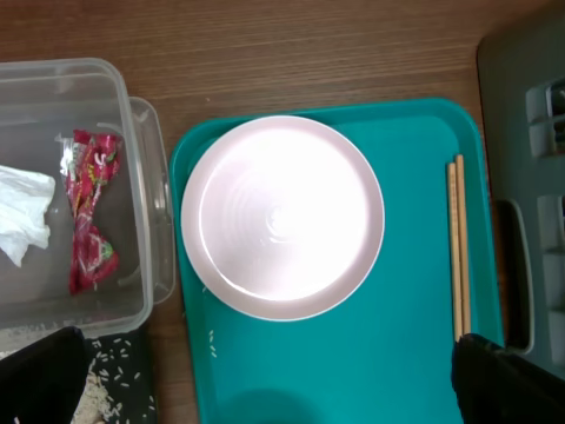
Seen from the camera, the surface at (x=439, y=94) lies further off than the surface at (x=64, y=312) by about 7 centimetres.
